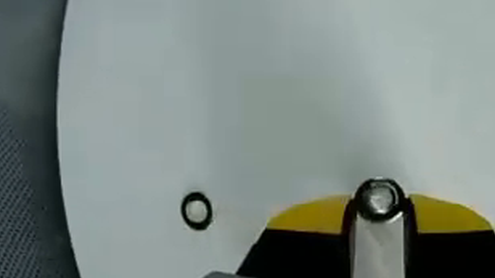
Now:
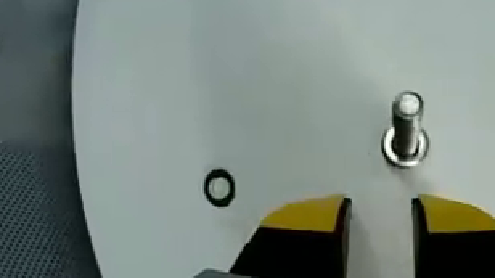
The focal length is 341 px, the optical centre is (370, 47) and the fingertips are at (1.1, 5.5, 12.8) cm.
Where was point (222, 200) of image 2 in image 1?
[200, 223]
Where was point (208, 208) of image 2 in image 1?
[185, 230]
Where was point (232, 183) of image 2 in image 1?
[209, 208]
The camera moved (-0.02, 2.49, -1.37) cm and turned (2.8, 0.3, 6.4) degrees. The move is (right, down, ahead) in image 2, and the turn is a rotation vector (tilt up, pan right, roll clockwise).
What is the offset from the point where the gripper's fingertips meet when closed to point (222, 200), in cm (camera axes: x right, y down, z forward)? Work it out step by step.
In image 1: (200, 223)
Lens distortion: too large to triangulate
Estimated depth ≈ 13.7 cm
Right of the camera ≈ -6.9 cm
Down from the camera ≈ 7.1 cm
From the fingertips = (right, down, depth) - fingertips = (-6.9, 7.1, 13.7) - (1.1, 5.5, 12.8) = (-8.0, 1.6, 0.9) cm
Is that point where the fingertips would close? no
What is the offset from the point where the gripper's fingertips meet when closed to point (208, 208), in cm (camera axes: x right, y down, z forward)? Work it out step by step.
In image 1: (185, 230)
Lens distortion: too large to triangulate
Estimated depth ≈ 13.5 cm
Right of the camera ≈ -7.7 cm
Down from the camera ≈ 7.6 cm
From the fingertips = (right, down, depth) - fingertips = (-7.7, 7.6, 13.5) - (1.1, 5.5, 12.8) = (-8.8, 2.1, 0.7) cm
Is that point where the fingertips would close? no
